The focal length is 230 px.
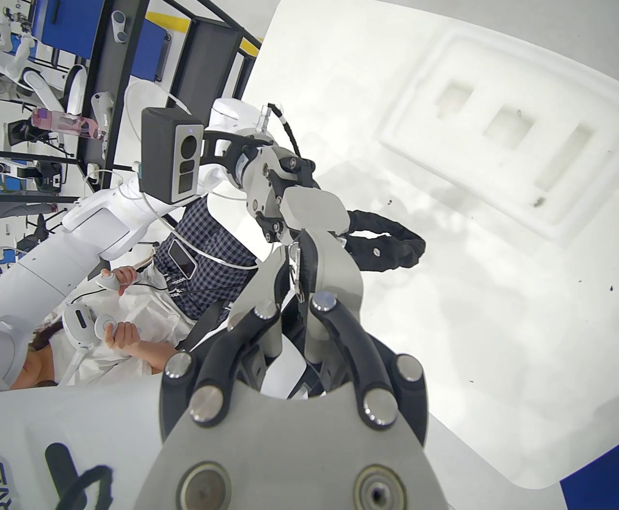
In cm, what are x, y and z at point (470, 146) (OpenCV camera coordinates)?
(25.7, -15.3, 33.4)

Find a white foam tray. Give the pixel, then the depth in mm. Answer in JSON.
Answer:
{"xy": [488, 120], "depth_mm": 320}

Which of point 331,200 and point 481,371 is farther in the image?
point 481,371

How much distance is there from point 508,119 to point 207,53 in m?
1.161

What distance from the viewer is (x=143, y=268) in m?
1.024

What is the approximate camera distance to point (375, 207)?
1.483 feet

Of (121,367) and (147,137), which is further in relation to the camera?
(121,367)

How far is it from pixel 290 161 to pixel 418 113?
0.970 ft

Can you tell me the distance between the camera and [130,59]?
67.9cm

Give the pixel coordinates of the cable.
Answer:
[387,243]

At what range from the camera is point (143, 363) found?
74.5cm

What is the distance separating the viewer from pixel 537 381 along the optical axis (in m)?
0.339

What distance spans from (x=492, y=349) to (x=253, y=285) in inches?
18.47

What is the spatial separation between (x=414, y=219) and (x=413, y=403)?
40.5 cm

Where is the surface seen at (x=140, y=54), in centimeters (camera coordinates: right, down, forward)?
(-120.4, -143.5, 159.2)

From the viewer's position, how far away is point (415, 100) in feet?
1.186

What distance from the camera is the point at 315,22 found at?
1.532 ft

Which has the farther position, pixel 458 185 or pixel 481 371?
pixel 481 371

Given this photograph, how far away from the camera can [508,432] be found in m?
0.365
